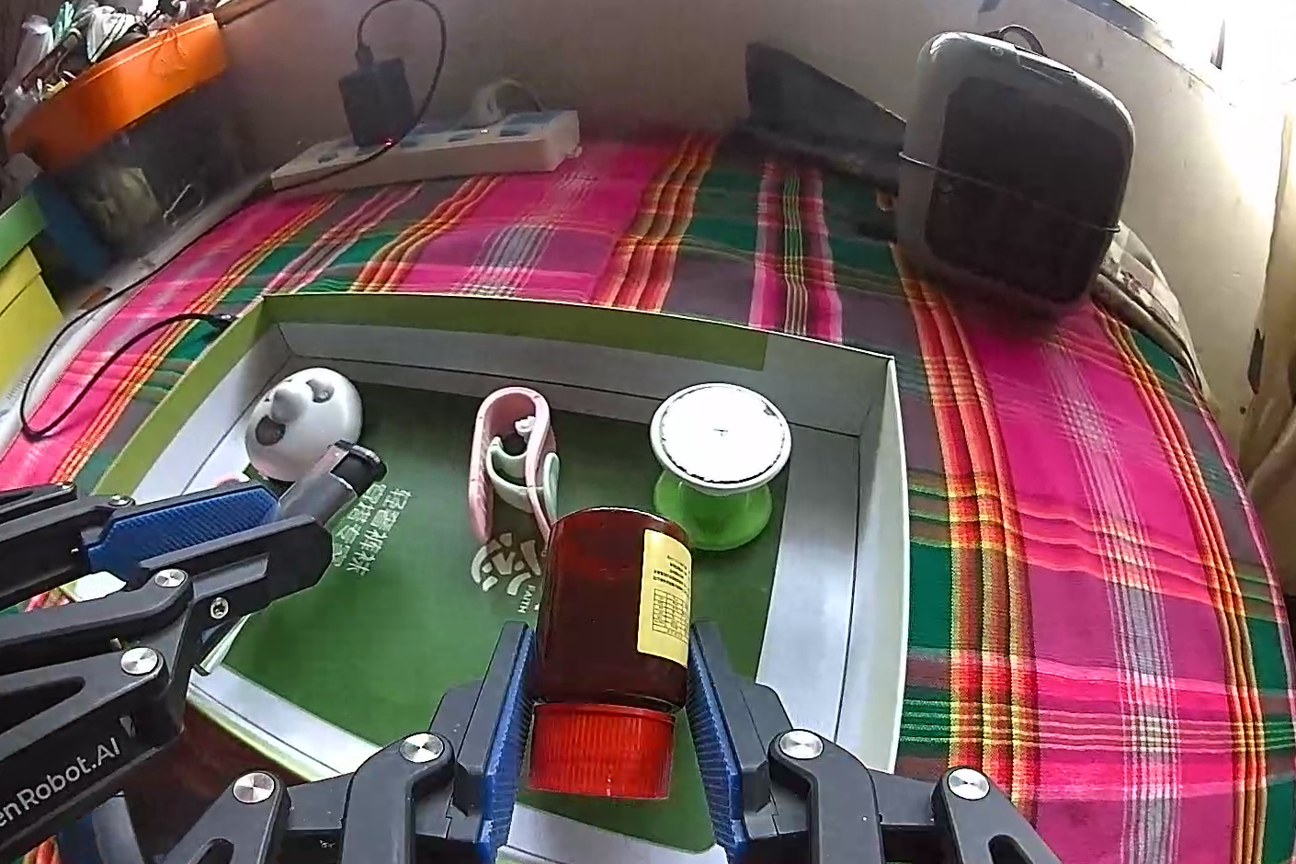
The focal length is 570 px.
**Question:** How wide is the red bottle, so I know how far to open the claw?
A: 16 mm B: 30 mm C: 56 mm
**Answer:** B

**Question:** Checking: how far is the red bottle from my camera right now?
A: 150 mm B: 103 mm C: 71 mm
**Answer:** B

